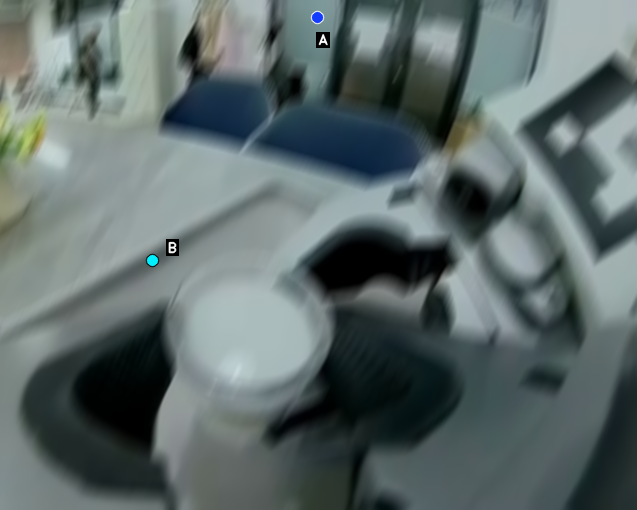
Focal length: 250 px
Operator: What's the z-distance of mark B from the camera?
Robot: Roughly 0.19 m.
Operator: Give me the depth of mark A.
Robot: Roughly 2.44 m.
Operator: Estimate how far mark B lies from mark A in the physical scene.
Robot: Roughly 3.78 m.
